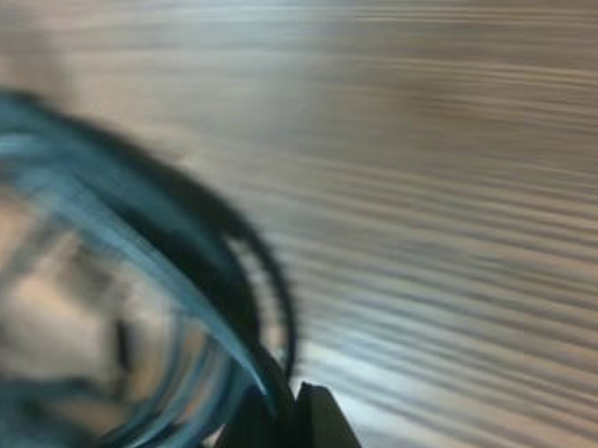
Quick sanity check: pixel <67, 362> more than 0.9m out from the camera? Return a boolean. False
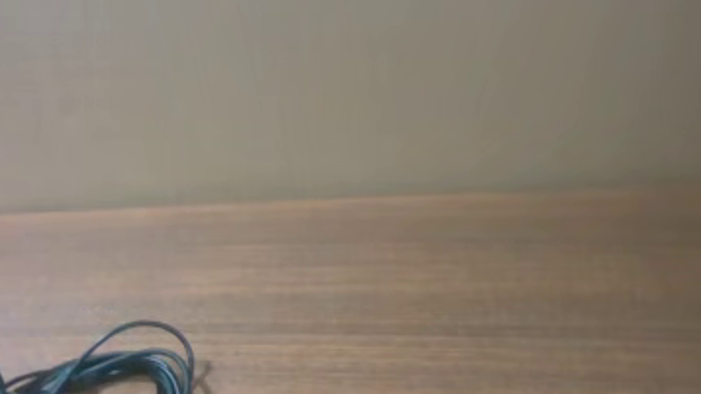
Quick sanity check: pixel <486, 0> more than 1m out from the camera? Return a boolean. False
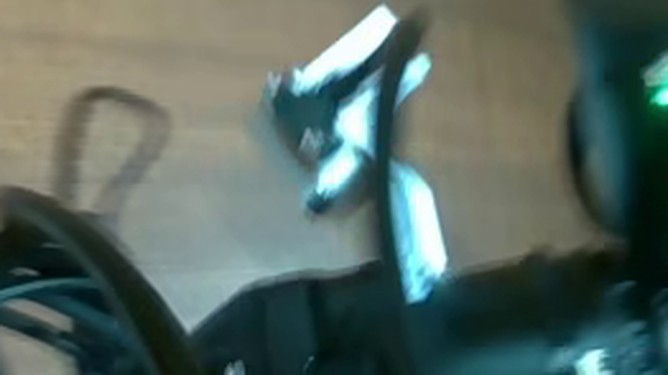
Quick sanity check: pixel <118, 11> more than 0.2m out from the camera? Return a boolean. True
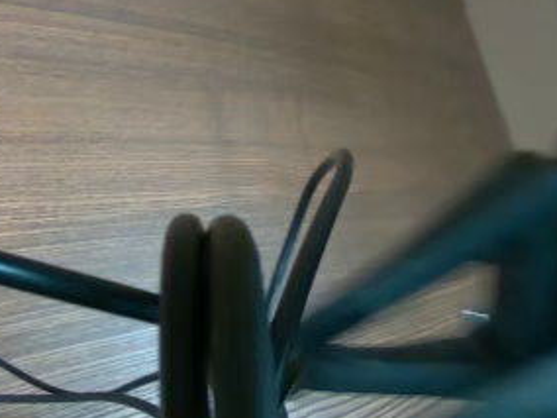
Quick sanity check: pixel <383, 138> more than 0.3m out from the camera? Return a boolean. True
